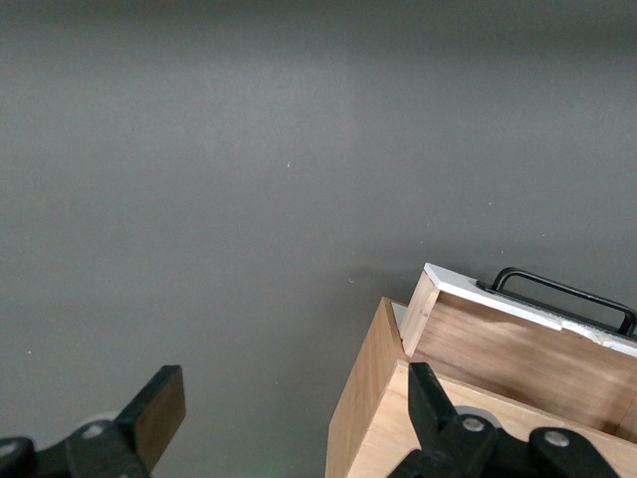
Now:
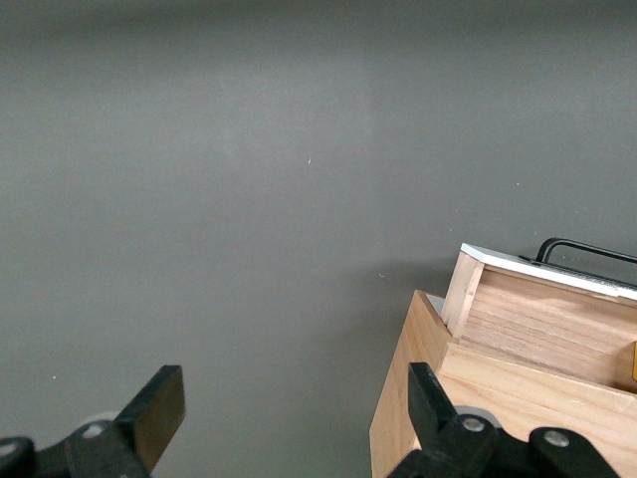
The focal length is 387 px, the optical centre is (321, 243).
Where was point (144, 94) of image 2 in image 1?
[127, 83]
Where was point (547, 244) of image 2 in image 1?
[503, 273]
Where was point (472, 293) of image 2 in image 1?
[426, 314]
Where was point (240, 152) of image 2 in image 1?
[220, 150]
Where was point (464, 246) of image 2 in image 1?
[426, 266]
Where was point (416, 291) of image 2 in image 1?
[383, 298]
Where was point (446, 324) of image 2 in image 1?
[402, 339]
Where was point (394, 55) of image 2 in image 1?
[379, 66]
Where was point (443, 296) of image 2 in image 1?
[406, 307]
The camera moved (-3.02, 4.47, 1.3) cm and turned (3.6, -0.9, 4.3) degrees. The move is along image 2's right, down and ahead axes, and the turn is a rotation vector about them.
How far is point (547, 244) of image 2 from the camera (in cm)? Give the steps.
In image 1: (503, 273)
Lens distortion: small
Corrected for the turn = (503, 273) rotated by (-3.6, 0.9, -4.3) degrees = (514, 284)
Disparity in y = 284 - 244 = 40 px
Pixels from centre = 284 - 243 = 41 px
Depth = (focal length · move down - pixels from centre · move ahead) / disparity = (387 · 4.47 - 41 · 1.3) / 40 = (1729.89 - 53.3) / 40 = 1676.59 / 40 = 41.9 cm
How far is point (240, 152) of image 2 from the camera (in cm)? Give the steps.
In image 1: (220, 150)
Lens distortion: small
Corrected for the turn = (220, 150) rotated by (-3.6, 0.9, -4.3) degrees = (222, 183)
Disparity in y = 183 - 152 = 31 px
Pixels from centre = 183 - 243 = -60 px
Depth = (focal length · move down - pixels from centre · move ahead) / disparity = (387 · 4.47 - (-60) · 1.3) / 31 = (1729.89 - (-78)) / 31 = 1807.89 / 31 = 58.3 cm
